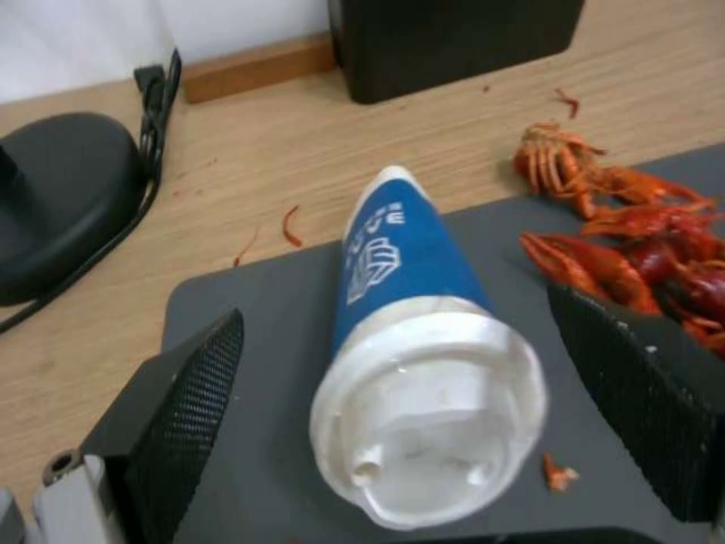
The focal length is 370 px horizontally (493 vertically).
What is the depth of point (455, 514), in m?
0.15
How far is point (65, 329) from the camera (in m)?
0.26
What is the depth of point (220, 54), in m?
0.38
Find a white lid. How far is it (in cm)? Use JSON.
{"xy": [429, 410], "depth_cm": 12.4}
